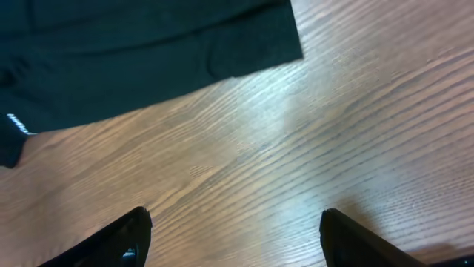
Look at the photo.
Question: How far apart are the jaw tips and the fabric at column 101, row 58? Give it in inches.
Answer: 13.1 inches.

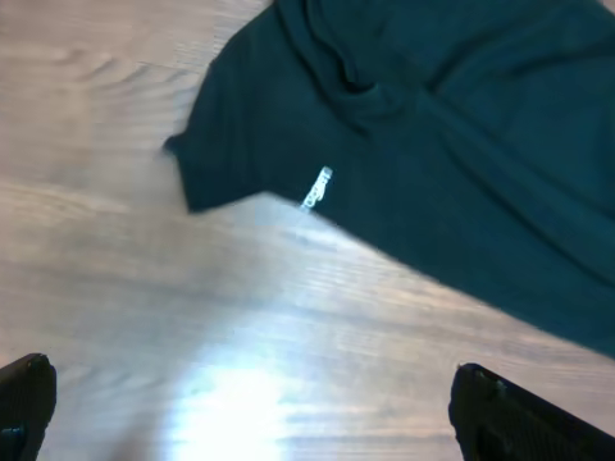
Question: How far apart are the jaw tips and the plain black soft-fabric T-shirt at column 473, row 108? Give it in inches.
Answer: 14.8 inches.

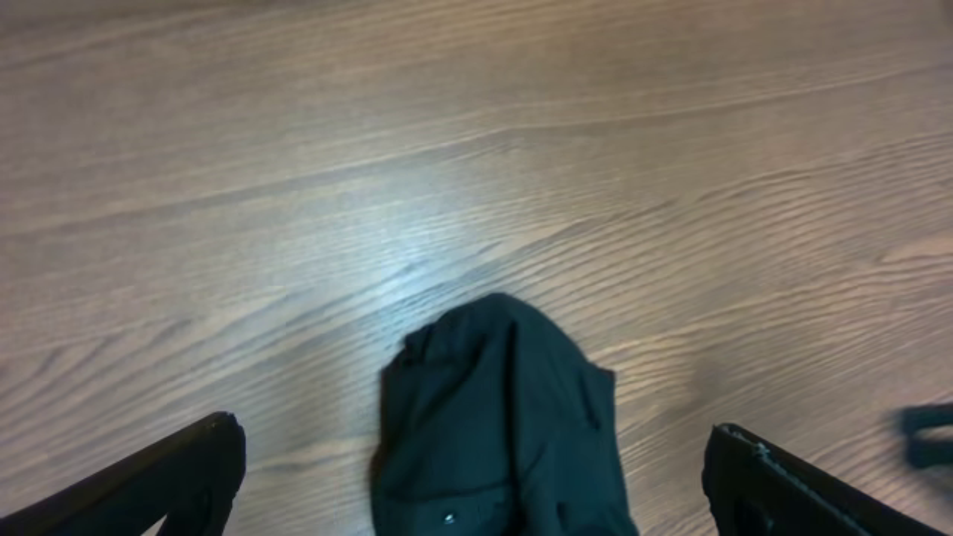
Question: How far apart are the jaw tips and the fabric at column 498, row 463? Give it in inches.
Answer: 10.1 inches.

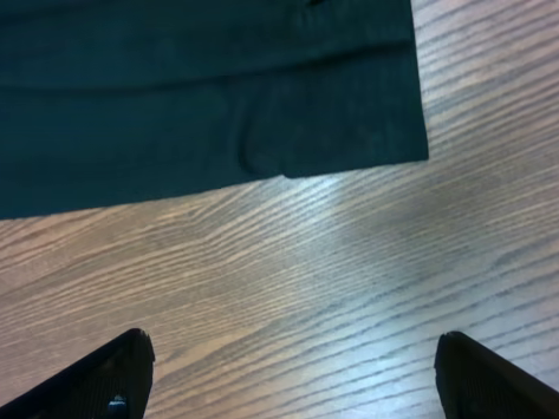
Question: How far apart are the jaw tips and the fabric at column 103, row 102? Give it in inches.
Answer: 9.2 inches.

